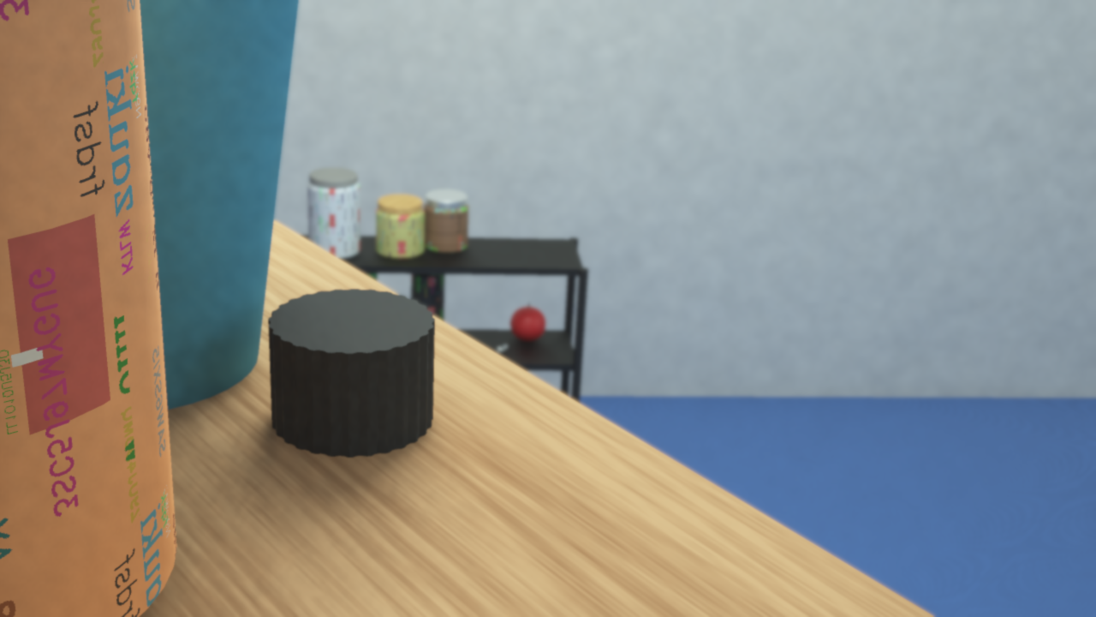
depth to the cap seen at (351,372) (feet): 1
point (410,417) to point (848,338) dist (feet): 11
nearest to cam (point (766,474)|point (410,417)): point (410,417)
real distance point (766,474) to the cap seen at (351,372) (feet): 10
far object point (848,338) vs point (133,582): point (848,338)
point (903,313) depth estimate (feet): 12
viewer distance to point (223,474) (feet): 1
